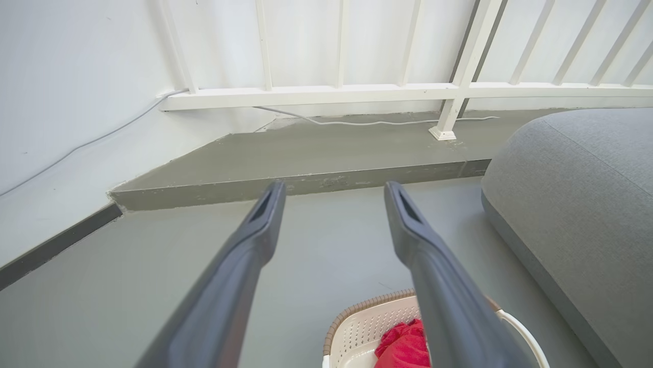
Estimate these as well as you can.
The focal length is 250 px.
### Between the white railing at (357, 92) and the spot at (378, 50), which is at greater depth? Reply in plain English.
From the camera's viewpoint, the farther of the white railing at (357, 92) and the spot at (378, 50) is the spot at (378, 50).

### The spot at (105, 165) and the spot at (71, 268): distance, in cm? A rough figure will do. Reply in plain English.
The spot at (71, 268) lies at a distance from the spot at (105, 165) of about 24 cm.

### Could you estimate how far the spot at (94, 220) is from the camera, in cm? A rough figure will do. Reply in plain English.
The distance from the camera to the spot at (94, 220) comes out to 60 cm.

